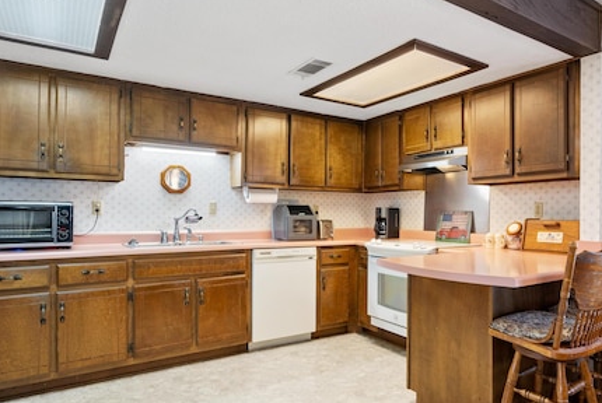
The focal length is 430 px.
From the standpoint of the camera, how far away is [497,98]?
3.14 meters

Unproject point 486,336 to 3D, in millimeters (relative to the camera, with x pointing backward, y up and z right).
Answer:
(-2073, -682, 938)

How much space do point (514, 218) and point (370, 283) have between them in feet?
4.51

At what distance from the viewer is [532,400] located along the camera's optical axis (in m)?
2.01

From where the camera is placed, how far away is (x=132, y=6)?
2.34 meters

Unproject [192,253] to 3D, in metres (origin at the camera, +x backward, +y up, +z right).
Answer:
(-3.54, -0.41, -0.83)

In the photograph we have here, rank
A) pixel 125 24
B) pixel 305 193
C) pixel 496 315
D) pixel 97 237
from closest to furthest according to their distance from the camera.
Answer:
pixel 496 315 → pixel 125 24 → pixel 97 237 → pixel 305 193

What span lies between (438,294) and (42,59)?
305 cm

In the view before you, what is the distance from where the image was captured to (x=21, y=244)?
3.22 m

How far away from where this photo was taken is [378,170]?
4.42 metres

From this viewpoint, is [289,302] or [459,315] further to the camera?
[289,302]

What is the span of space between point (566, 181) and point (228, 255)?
270cm

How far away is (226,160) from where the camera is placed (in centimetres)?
432

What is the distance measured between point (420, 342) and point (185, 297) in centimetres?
191

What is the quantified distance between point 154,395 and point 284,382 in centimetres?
85

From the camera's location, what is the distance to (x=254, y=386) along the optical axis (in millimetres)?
3014

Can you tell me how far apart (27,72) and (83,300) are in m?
1.66

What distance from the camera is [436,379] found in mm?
2375

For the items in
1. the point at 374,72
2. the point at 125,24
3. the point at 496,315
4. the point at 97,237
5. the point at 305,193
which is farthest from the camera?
the point at 305,193

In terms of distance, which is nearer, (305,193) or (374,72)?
(374,72)

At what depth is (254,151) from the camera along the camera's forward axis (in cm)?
413

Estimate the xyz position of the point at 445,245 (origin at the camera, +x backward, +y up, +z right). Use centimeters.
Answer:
(-364, -39, 127)

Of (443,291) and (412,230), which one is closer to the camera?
(443,291)
